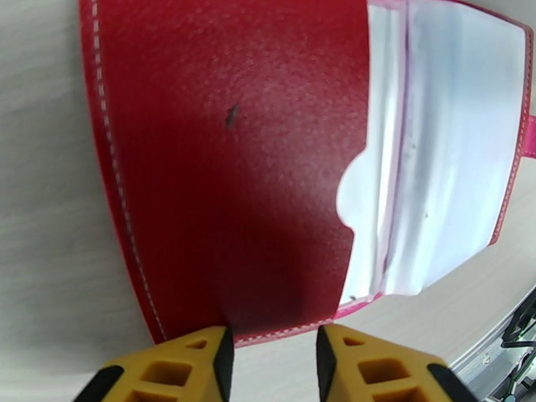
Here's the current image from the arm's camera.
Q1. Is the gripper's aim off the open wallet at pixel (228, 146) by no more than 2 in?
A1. No.

